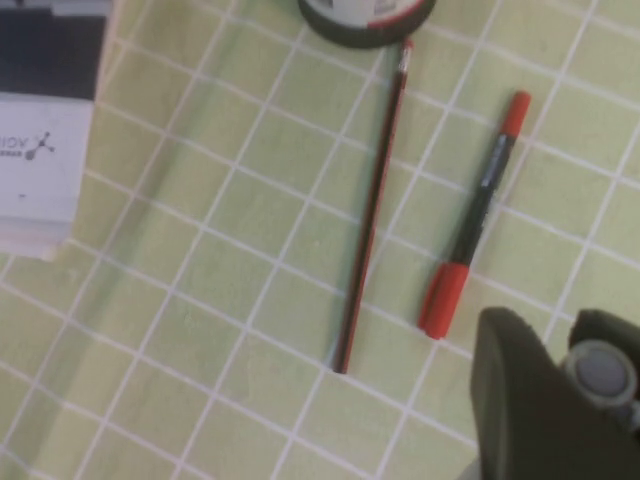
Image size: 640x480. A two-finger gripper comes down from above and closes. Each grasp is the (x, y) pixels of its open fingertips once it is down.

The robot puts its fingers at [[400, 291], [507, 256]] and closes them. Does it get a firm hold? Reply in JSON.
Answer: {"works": false, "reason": "slips"}

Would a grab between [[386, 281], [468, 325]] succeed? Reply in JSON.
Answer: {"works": false, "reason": "off_balance"}

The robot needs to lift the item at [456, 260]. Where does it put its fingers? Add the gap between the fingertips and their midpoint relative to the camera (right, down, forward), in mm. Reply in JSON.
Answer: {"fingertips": [[447, 203], [507, 224]], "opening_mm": 33, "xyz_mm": [89, -18, 328]}

